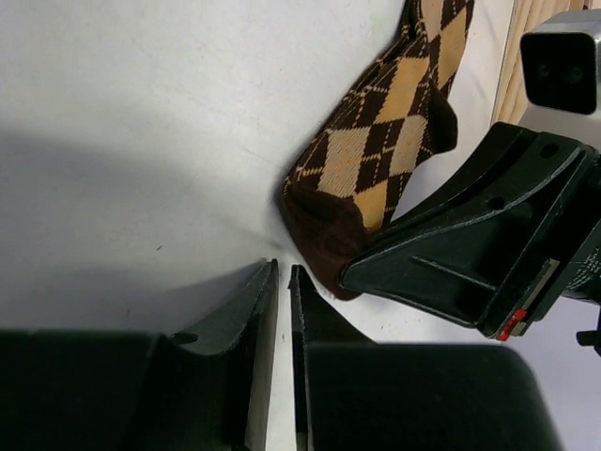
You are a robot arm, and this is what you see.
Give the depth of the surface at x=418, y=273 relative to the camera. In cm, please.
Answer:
18.4 cm.
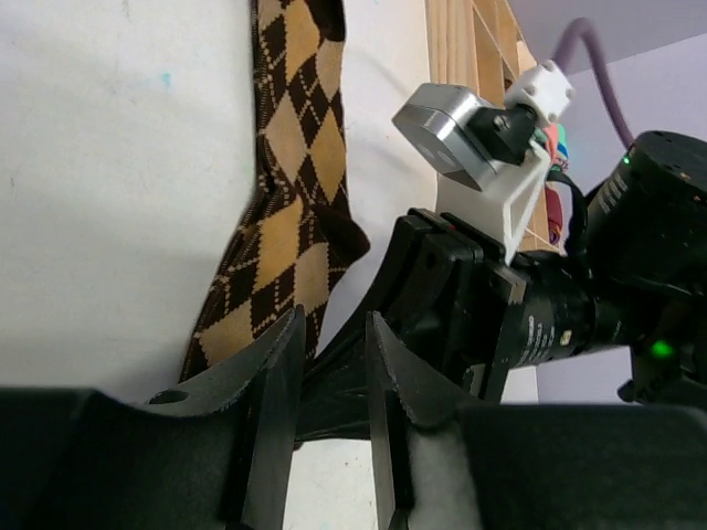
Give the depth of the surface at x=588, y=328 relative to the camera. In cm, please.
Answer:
21.3 cm.
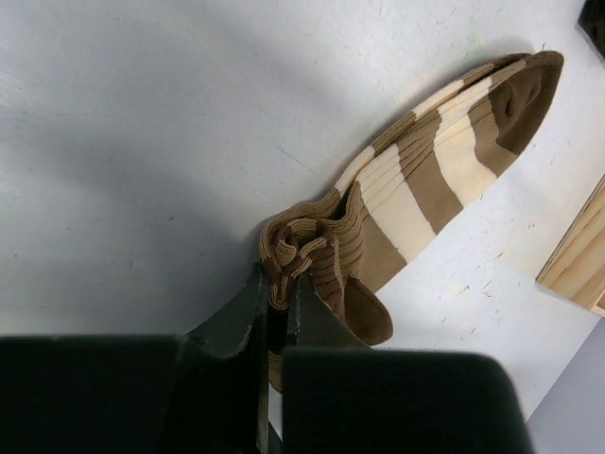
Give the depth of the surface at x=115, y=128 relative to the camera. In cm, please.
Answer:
10.7 cm.
